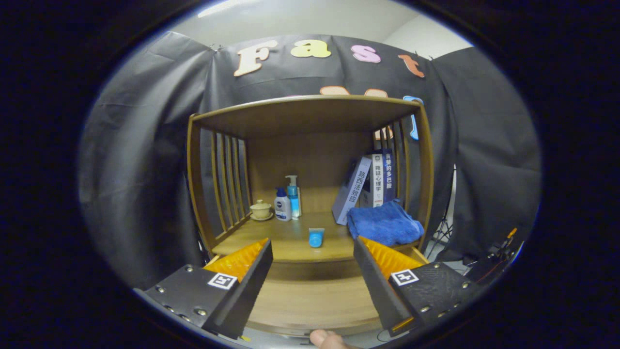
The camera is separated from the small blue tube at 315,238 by 0.367 m.
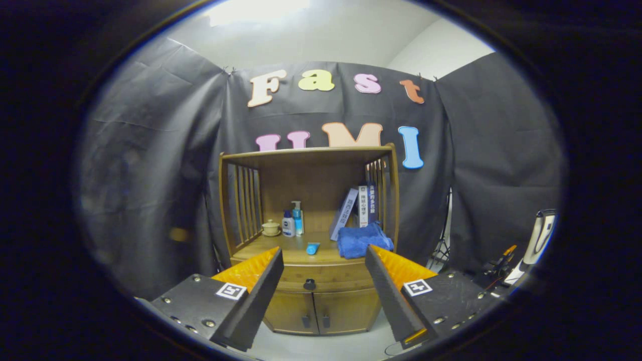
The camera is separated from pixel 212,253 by 0.711 m.
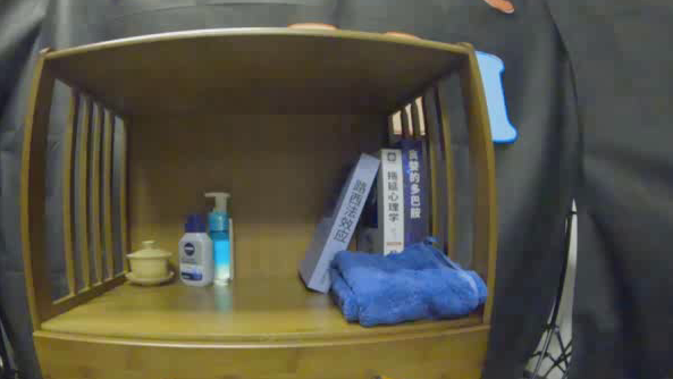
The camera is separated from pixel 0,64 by 0.556 m.
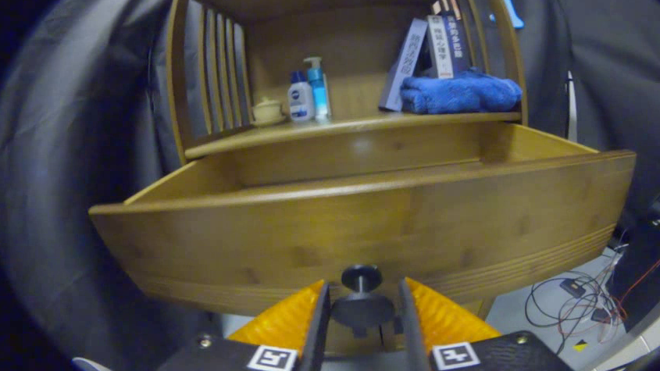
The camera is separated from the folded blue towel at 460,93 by 0.300 m.
